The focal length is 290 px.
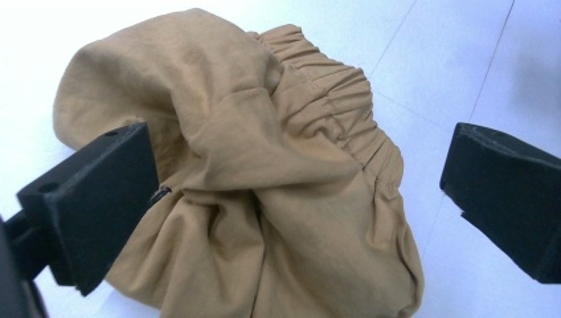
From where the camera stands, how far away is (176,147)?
0.174 m

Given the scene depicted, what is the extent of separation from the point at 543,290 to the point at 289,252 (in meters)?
0.179

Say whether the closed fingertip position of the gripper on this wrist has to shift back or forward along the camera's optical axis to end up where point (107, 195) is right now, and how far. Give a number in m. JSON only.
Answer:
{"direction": "back", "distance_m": 0.042}

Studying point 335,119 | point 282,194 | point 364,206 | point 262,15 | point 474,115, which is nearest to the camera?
point 282,194

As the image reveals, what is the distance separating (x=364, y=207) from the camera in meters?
0.157

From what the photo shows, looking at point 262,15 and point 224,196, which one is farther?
point 262,15

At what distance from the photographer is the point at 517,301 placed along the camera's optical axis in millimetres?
186

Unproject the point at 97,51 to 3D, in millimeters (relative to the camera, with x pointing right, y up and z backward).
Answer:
(-104, 61, -162)

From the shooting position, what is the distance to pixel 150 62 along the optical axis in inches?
5.90

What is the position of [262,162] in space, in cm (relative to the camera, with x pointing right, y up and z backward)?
(-0.8, -0.1, -12.4)

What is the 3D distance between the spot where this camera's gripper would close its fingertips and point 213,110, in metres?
0.042

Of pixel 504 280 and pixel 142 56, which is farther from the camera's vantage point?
pixel 504 280

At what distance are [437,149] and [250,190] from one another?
0.164 m

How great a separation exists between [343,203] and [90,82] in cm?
16.5

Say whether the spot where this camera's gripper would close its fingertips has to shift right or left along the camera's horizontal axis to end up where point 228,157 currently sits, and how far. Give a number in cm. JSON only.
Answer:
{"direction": "left", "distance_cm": 2.7}

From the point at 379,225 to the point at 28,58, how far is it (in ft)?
0.955

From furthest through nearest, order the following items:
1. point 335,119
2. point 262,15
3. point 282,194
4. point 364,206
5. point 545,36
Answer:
point 545,36 > point 262,15 > point 335,119 > point 364,206 > point 282,194

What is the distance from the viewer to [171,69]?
0.498ft

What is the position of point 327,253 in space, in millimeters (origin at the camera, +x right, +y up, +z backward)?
(22, -45, -136)

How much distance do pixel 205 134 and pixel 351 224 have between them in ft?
0.269

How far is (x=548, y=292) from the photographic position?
0.191m

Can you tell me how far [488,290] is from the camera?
18.7 cm

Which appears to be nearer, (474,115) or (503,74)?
(474,115)

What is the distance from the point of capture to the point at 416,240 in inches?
7.70

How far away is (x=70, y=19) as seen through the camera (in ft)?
0.809

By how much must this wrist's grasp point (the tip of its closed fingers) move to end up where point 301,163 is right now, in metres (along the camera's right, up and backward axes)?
(0.005, -0.007, -0.023)

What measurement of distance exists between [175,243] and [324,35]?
22.3 cm
